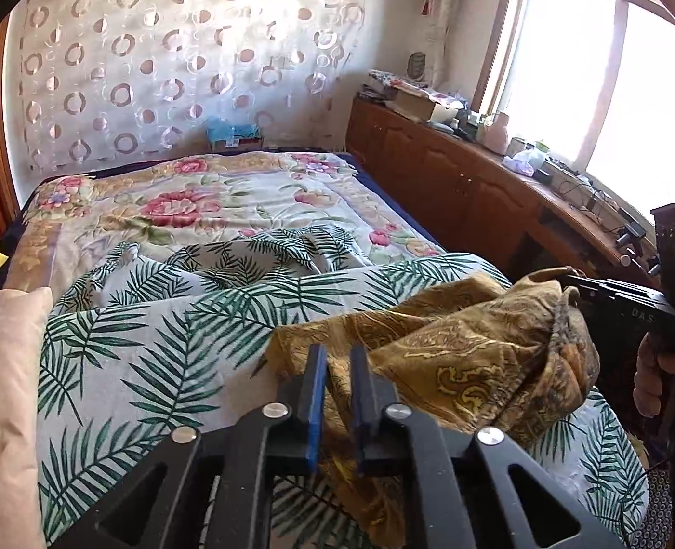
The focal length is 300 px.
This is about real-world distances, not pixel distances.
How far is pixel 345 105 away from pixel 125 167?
1486mm

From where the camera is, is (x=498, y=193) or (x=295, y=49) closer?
(x=498, y=193)

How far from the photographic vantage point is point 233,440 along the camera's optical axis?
0.203ft

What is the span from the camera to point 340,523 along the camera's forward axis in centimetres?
13.2

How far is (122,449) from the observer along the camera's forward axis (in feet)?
0.424

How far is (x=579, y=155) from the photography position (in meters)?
1.083

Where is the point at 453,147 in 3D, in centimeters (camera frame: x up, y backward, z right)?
(63.3, -129.9, 57.0)

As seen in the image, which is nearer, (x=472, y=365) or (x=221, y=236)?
(x=472, y=365)

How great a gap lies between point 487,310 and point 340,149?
2.085 m

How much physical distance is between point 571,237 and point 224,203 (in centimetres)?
128.2

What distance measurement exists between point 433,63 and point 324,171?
48.78 inches

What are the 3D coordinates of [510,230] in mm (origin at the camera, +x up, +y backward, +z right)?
(199, -1138, 758)

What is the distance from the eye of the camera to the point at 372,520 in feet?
0.404

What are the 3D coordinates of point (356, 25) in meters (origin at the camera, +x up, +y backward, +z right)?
(1.632, -1.437, 0.119)

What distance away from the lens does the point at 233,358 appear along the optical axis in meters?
0.206

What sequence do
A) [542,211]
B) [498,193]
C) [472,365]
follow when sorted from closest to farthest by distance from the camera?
[472,365], [542,211], [498,193]

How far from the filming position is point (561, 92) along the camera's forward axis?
1054 mm

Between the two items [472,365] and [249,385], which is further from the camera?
[249,385]

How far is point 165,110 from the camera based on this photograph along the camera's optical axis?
51.61 inches

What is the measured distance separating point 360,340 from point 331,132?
2.014 metres

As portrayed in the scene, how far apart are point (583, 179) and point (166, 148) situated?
231.0cm

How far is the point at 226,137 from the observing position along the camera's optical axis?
1493 millimetres

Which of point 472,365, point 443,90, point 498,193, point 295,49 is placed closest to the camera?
point 472,365
